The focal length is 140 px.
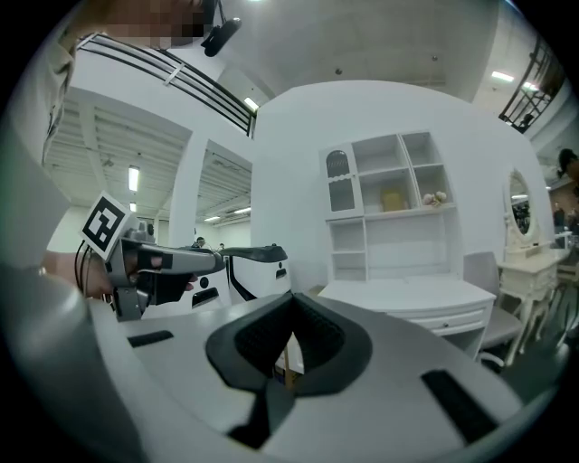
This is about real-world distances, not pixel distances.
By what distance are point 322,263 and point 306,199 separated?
0.67 metres

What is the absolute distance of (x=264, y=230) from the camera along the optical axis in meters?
1.68

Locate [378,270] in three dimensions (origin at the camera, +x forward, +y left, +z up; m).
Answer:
(1.006, -0.730, -0.329)

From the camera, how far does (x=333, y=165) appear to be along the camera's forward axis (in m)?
1.01

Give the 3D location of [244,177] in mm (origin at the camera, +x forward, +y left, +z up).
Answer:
(2744, 1002, 1161)

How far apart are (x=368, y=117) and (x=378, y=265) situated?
1480 millimetres

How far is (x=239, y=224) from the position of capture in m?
5.01

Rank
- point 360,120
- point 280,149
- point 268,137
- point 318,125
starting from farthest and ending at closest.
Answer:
point 268,137 → point 280,149 → point 318,125 → point 360,120

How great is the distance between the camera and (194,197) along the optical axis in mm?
1190

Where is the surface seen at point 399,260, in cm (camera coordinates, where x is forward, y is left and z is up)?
(92.6, -87.6, -23.8)

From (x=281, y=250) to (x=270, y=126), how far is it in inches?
77.00

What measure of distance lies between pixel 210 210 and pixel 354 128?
202.34 inches

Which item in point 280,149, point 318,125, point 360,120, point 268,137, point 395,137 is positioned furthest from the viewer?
point 268,137

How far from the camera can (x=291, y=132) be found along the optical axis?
1.57 meters

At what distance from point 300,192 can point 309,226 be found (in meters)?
0.39

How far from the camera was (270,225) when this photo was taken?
5.350 feet

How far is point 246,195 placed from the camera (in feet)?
12.00

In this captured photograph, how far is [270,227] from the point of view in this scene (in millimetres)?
1624

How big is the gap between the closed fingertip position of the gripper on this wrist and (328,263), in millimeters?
966

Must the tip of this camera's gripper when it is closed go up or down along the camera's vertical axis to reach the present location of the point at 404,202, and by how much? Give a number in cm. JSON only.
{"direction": "up", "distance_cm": 27.8}

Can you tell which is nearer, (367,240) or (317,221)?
(367,240)

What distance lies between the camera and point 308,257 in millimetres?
1338

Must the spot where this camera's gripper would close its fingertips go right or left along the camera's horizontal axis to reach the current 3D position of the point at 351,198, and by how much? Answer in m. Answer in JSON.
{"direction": "right", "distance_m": 0.442}

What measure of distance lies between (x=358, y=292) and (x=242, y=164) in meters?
2.21

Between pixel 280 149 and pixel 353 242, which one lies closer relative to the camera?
pixel 353 242

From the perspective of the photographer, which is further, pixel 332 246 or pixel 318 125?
pixel 318 125

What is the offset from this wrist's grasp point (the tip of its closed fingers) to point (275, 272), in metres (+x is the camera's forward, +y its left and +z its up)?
(0.919, 0.115, -0.265)
